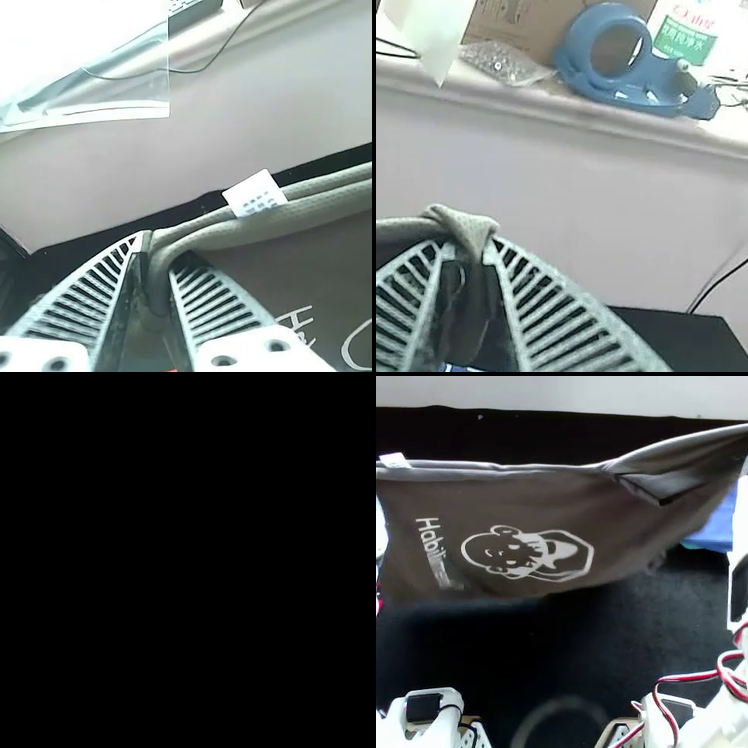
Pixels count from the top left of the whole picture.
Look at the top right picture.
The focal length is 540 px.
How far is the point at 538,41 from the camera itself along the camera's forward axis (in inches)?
20.28

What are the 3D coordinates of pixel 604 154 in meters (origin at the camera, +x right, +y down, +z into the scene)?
(0.042, -0.032, 0.545)

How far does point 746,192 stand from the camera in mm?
605

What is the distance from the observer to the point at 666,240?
62.5cm

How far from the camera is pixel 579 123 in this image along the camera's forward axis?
51.4 cm

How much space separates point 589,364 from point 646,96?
1.461 ft

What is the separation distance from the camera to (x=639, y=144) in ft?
1.788

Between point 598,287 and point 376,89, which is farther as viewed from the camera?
point 598,287

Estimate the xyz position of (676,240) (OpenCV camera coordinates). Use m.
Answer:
(0.128, 0.061, 0.628)

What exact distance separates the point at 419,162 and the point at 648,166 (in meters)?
0.231

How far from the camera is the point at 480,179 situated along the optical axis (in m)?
0.535

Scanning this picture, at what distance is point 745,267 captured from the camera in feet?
2.202

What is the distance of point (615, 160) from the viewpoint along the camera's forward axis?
55.1cm

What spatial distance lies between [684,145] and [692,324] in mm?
242

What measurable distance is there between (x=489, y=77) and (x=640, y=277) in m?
0.308
